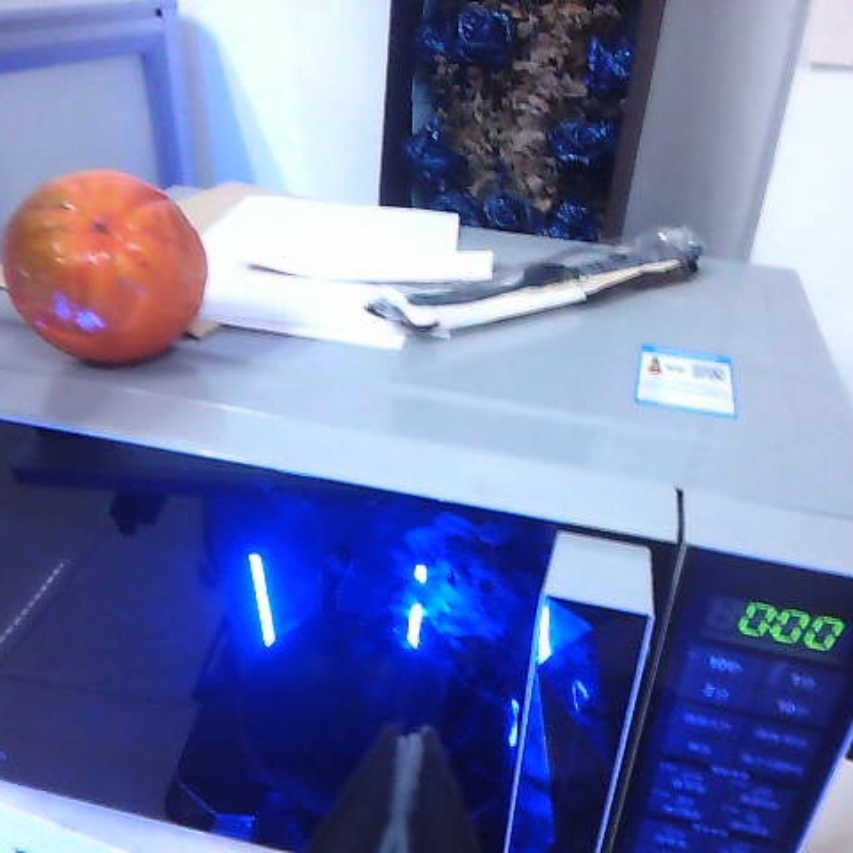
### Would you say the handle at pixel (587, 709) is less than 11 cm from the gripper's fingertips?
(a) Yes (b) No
(b)

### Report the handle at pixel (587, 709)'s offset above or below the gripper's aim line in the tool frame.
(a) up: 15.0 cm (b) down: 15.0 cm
(b)

